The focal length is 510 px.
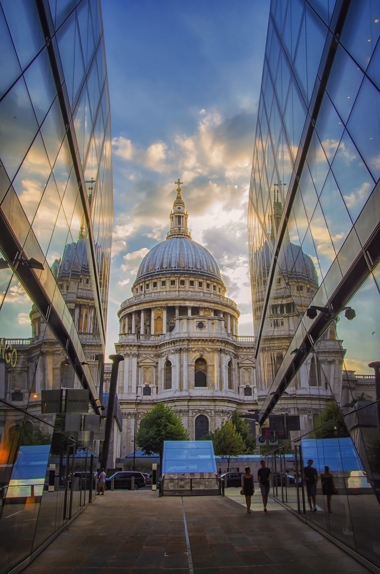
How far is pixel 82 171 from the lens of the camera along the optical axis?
14352mm

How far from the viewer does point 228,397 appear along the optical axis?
260ft

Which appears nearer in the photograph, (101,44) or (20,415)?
(20,415)

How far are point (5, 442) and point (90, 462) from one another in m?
15.8

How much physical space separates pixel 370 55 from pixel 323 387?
784 centimetres

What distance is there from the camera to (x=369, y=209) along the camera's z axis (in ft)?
24.4

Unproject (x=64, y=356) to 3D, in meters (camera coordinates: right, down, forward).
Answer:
(-3.46, 1.91, 14.14)

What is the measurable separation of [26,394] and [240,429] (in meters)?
63.6

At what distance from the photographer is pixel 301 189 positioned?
12664mm

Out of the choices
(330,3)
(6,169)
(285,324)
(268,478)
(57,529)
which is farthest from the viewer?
(285,324)

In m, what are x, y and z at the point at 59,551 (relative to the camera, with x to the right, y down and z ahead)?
(-2.53, 5.12, 9.92)

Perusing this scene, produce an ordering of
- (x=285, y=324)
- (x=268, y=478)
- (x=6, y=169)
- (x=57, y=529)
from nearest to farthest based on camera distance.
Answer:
(x=6, y=169) → (x=57, y=529) → (x=268, y=478) → (x=285, y=324)

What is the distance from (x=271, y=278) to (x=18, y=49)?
1581 centimetres

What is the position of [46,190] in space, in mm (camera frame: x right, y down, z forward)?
(-2713, -1818, 9648)

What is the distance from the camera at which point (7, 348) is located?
24.8 feet

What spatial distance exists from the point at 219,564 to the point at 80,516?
331 inches

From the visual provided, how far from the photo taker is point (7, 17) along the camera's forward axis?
21.5ft

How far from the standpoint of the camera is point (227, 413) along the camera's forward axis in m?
78.2

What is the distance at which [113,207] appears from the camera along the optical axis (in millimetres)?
31703

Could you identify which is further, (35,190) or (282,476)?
(282,476)

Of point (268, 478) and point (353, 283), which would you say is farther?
point (268, 478)

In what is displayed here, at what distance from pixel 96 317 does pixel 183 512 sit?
9890 millimetres

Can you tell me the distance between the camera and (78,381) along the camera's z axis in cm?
1906
